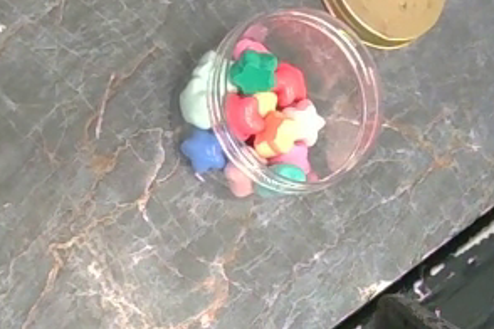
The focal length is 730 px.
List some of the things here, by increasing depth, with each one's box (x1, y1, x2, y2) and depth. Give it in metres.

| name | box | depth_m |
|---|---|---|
| colorful star candy | [229, 49, 277, 96] | 0.341 |
| colorful star candy | [180, 129, 227, 175] | 0.346 |
| colorful star candy | [252, 112, 299, 161] | 0.347 |
| colorful gummy candy | [180, 39, 324, 198] | 0.359 |
| colorful star candy | [282, 99, 326, 146] | 0.364 |
| clear plastic cup | [208, 8, 381, 196] | 0.382 |

